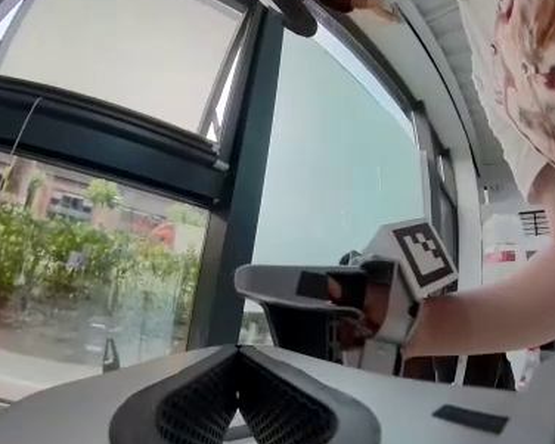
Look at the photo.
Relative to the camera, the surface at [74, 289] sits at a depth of thirty-five centimetres.
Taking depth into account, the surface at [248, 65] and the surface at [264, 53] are eight centimetres apart.
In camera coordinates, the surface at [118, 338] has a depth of thirty-nine centimetres.
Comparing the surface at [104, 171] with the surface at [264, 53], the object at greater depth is the surface at [264, 53].
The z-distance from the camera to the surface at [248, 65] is sixty-two centimetres.
